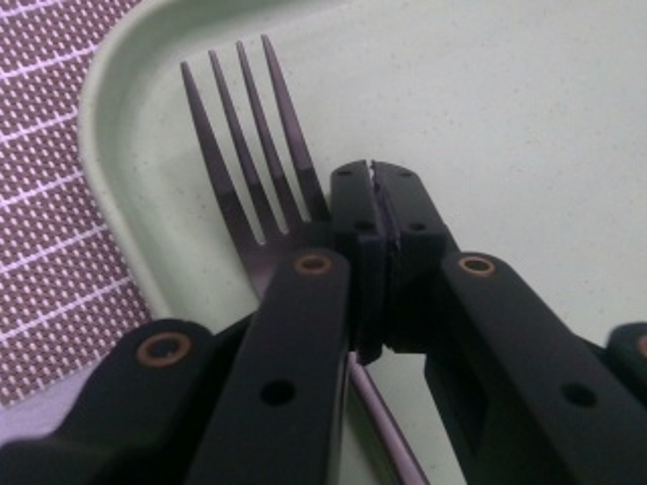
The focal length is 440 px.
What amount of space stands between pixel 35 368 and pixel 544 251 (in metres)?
0.13

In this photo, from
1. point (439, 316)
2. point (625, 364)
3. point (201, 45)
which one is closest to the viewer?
point (625, 364)

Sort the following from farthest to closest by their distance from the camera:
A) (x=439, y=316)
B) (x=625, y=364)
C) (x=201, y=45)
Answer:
(x=201, y=45), (x=439, y=316), (x=625, y=364)

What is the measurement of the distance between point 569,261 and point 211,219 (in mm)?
98

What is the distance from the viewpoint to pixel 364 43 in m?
0.11

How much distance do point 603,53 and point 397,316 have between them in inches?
4.44

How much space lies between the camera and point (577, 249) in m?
0.12

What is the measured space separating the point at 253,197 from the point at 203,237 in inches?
0.56

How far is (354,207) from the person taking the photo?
0.09m

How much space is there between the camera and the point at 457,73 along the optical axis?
11.8cm

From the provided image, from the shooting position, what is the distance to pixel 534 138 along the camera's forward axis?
0.12 metres

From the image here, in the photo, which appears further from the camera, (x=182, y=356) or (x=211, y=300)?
(x=211, y=300)

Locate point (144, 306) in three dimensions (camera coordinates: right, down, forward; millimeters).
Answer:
(-39, 14, 97)

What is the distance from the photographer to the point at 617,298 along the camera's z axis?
0.410 ft

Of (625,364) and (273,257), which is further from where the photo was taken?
(273,257)

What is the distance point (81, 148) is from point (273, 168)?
38mm

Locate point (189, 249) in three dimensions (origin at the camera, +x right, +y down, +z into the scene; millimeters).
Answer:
(-29, 2, 96)

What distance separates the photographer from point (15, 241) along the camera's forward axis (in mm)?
92

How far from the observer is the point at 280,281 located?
0.07m

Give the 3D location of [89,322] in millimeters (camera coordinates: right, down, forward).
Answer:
(-49, 17, 94)

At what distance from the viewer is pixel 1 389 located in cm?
8.9

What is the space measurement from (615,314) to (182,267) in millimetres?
120

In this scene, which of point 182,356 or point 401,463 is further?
point 401,463
